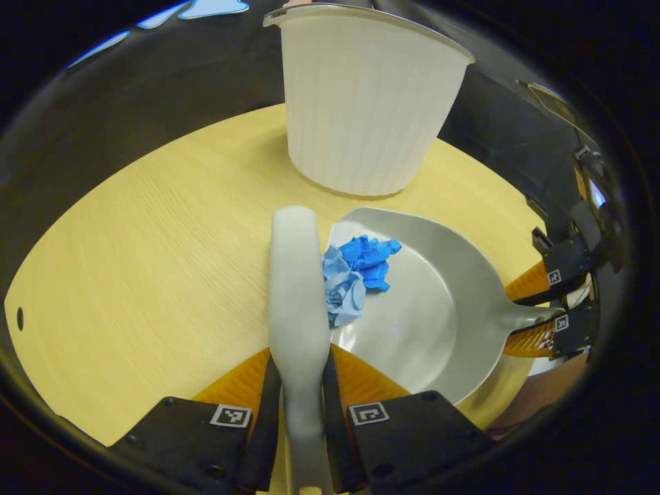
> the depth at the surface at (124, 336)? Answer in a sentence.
In this image, the depth of the surface at (124, 336) is roughly 0.139 metres.
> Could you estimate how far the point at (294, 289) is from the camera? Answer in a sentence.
The point at (294, 289) is at a depth of 0.126 metres.
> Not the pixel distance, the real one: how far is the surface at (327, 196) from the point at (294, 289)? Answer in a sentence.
Measured point to point, the surface at (327, 196) and the point at (294, 289) are 0.197 metres apart.
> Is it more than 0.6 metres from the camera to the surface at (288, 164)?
no
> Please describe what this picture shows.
Two grippers with orange fingers hold a pale handled tool and a grey dustpan containing crumpled blue pieces, on a light wooden table with a white bin behind them.
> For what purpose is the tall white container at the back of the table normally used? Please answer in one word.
Waste
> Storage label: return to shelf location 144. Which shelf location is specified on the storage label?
The label specifies shelf location 144.
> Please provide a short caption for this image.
Tabletop cleaning with robotic grippers
